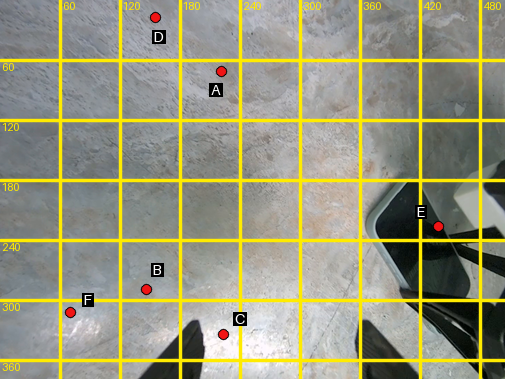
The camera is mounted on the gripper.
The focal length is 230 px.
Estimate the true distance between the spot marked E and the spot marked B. ~27.0 centimeters
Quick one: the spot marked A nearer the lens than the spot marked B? nope
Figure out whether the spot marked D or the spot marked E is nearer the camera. the spot marked D
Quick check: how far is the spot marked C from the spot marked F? ~8.9 centimeters
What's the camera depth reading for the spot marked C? ~16.0 centimeters
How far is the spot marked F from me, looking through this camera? ~13.7 centimeters
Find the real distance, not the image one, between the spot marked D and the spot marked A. ~4.8 centimeters
